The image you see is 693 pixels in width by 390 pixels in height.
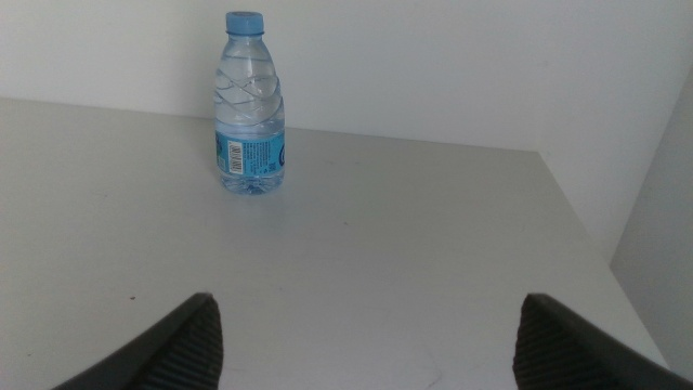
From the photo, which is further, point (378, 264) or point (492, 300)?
point (378, 264)

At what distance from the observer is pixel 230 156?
47.1cm

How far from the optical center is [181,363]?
0.094 metres

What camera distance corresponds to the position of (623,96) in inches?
23.85

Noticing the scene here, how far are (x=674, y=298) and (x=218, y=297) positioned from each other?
0.545 m

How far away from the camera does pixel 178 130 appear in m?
0.629

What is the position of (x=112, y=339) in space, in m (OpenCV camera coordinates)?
(-0.146, 0.091, 0.315)

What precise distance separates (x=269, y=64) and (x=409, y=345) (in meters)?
0.282

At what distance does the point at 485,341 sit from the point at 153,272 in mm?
251

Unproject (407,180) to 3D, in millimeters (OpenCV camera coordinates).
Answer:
(78, -19, 555)

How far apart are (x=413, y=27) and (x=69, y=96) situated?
0.460m

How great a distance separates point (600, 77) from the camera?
1.954ft

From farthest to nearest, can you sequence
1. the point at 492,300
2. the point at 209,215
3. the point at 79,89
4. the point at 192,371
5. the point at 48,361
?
the point at 79,89, the point at 209,215, the point at 492,300, the point at 48,361, the point at 192,371

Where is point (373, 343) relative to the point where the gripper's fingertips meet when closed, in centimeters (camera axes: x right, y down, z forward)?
(1.5, 6.6, 21.0)

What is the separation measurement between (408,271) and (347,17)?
0.327 m

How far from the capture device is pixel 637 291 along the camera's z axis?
66.6cm

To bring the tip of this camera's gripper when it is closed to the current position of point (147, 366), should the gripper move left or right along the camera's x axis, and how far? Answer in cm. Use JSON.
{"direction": "left", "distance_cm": 3.9}

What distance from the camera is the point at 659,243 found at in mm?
626

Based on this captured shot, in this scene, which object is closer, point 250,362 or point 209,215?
point 250,362

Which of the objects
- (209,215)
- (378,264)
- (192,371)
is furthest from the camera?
(209,215)

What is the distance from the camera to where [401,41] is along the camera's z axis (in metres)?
0.589

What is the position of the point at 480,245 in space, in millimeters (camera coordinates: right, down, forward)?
(129, 44, 448)

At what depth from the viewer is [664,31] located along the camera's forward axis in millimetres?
562

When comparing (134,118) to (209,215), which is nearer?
(209,215)

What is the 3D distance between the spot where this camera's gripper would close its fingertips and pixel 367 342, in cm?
22.1

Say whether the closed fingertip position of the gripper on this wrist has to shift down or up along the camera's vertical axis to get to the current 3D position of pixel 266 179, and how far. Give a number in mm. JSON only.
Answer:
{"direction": "up", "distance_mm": 50}

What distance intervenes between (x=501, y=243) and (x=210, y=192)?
0.946ft
